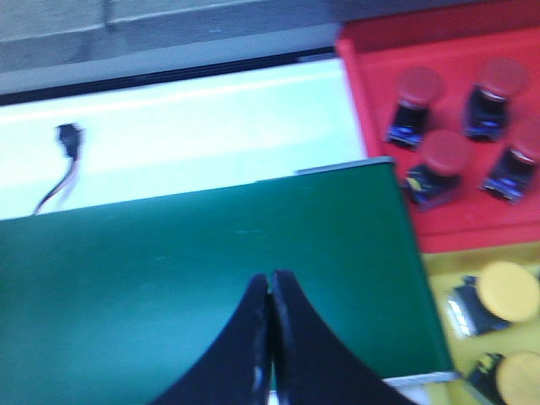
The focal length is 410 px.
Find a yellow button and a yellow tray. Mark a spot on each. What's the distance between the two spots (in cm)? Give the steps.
Yellow button: pixel (509, 290), depth: about 26.1 cm
Yellow tray: pixel (445, 267), depth: about 33.5 cm
Offset across the image: about 0.9 cm
Depth offset = 33.5 - 26.1 = 7.4 cm
Total distance = sqrt(offset across the image^2 + depth offset^2) = sqrt(0.9^2 + 7.4^2) = 7.5 cm
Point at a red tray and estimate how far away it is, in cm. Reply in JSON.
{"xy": [450, 40], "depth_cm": 44.0}
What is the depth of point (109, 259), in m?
0.308
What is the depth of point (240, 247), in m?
0.301
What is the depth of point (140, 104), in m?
0.458
